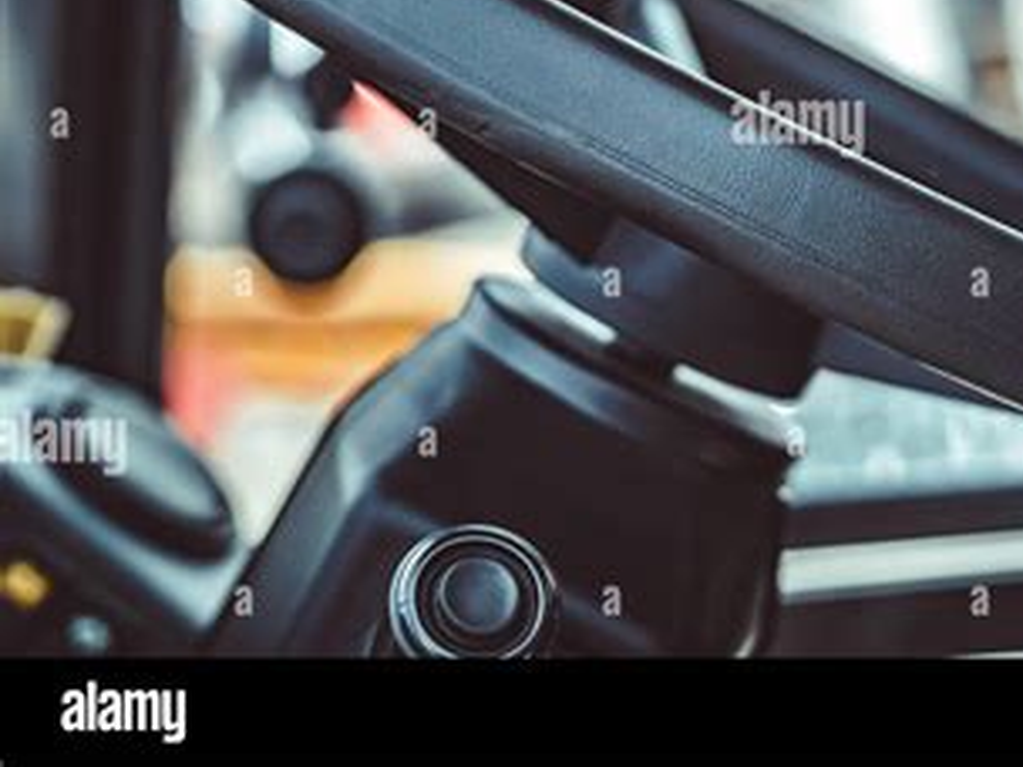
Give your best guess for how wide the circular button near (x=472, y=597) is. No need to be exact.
0.04 meters
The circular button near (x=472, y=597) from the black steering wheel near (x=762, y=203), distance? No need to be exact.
0.15 meters
